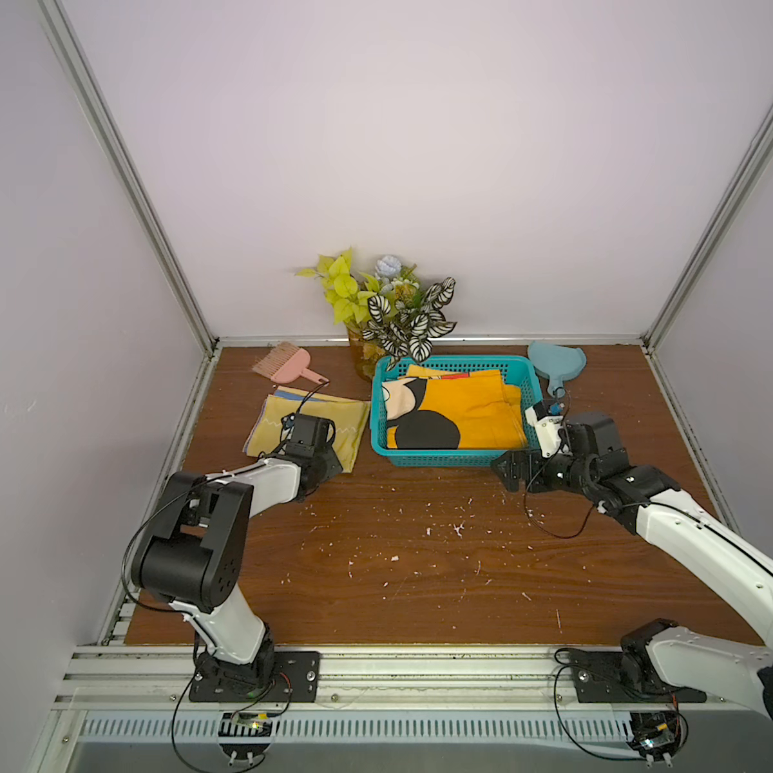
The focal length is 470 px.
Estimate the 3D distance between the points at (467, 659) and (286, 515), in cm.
42.3
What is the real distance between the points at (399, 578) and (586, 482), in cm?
39.2
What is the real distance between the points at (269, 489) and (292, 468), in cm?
7.1
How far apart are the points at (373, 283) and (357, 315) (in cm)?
12.4
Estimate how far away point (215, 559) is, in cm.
47.4
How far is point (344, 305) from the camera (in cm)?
94.2
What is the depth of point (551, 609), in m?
0.82
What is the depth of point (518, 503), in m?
0.94
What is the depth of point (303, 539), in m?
0.90
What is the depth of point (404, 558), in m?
0.88
